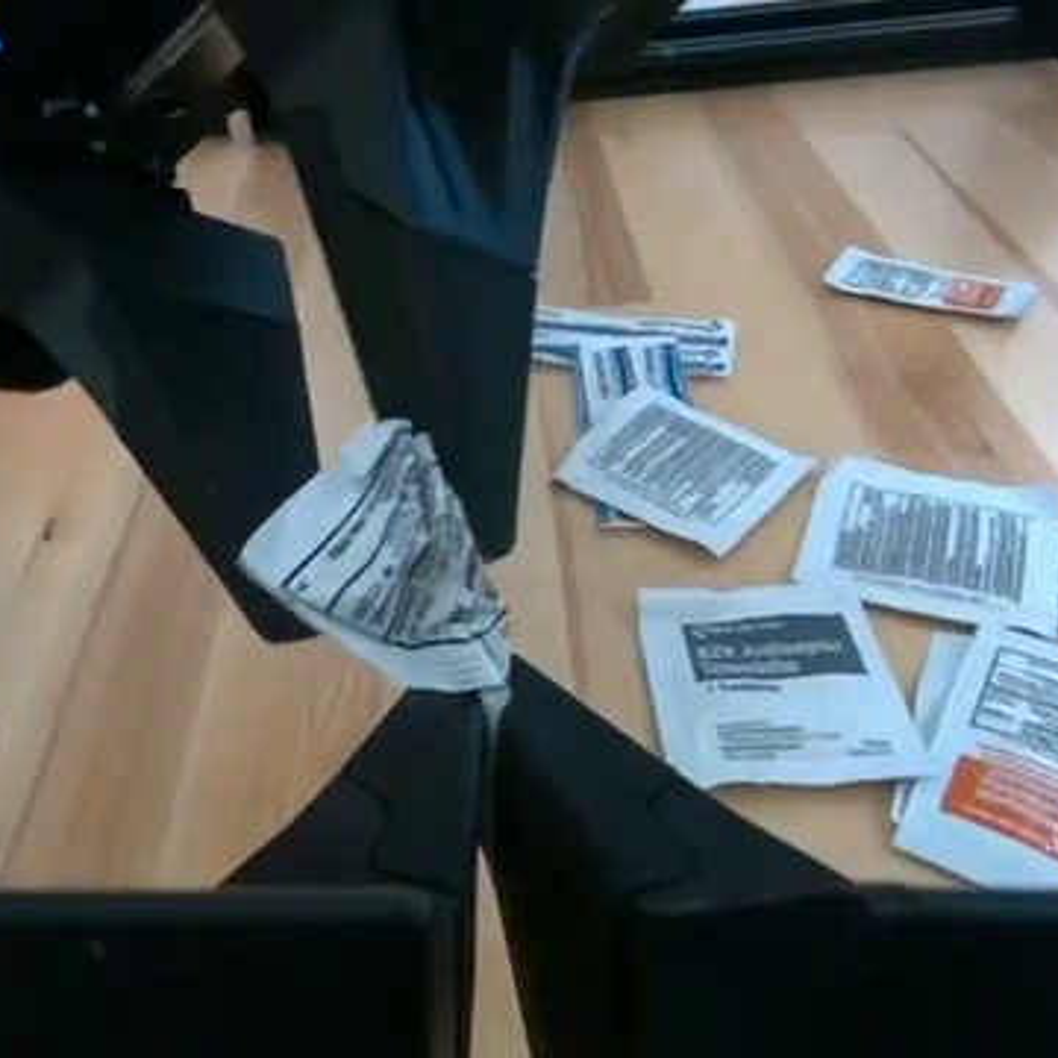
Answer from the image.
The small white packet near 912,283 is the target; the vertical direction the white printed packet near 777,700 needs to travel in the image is up.
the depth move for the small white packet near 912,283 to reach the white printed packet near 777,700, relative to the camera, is closer
